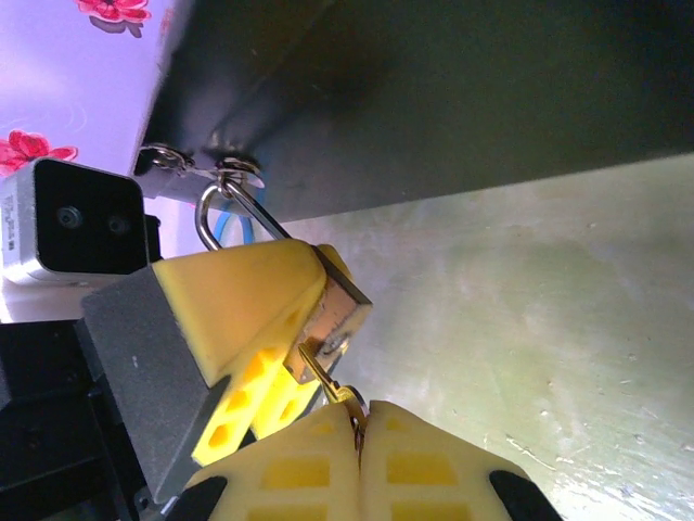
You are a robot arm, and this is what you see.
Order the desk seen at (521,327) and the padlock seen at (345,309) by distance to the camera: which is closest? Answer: the padlock
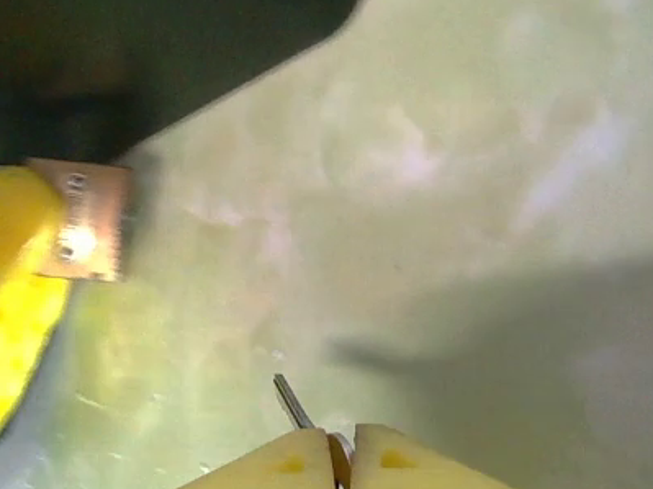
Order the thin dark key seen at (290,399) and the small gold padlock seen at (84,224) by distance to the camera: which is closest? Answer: the thin dark key
